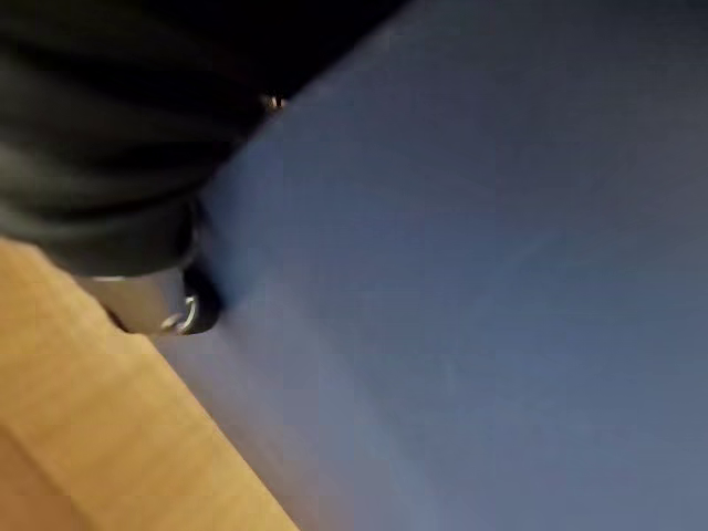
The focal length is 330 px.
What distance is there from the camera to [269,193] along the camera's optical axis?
2.47 inches

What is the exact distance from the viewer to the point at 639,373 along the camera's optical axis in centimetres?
5.0

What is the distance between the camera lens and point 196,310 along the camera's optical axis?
89mm

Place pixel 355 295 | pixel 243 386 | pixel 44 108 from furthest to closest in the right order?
pixel 243 386, pixel 355 295, pixel 44 108

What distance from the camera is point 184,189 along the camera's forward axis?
6.2cm

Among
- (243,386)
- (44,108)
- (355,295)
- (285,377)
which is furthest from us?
(243,386)

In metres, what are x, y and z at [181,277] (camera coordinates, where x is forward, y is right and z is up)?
(0.082, -0.040, 0.000)

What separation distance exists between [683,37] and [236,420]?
0.155 meters

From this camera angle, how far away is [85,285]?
6.8cm

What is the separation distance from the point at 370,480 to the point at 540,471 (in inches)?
1.77

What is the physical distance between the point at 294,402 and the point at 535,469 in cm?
6.3

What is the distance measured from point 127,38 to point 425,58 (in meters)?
0.040

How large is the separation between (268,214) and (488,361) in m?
0.051

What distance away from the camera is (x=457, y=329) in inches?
2.38

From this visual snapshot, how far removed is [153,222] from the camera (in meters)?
0.064

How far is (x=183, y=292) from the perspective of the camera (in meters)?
0.084

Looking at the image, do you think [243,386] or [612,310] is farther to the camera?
[243,386]

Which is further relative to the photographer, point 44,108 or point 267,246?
point 267,246

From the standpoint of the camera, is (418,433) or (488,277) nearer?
(488,277)

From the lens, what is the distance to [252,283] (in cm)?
7.9

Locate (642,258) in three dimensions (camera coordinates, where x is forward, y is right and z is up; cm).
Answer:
(4.1, 3.7, 0.2)

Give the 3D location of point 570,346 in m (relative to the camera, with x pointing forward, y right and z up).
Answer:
(0.055, 0.037, -0.011)

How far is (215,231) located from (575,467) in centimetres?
8.9
